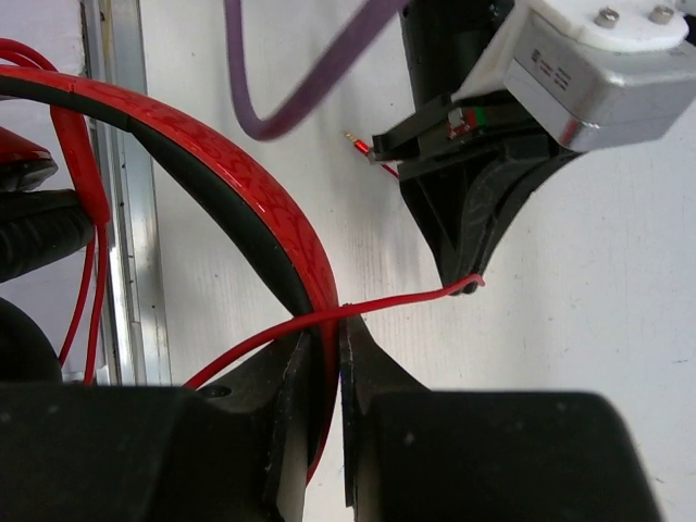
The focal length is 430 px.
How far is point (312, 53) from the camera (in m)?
0.333
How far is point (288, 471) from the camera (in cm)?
8.2
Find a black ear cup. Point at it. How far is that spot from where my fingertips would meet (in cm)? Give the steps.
Where the fingertips would meet: pixel (330, 315), depth ≈ 14.9 cm
Black ear cup: pixel (45, 225), depth ≈ 12.8 cm
Ahead = object depth − fingertip depth = 12.8 − 14.9 = -2.1 cm
Right of the fingertips ≈ -8.6 cm
Down from the fingertips ≈ -2.9 cm
Distance = √(ahead² + right² + down²) = √((-2.1)² + (-8.6)² + (-2.9)²) = 9.3 cm
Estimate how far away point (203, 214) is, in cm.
32.8
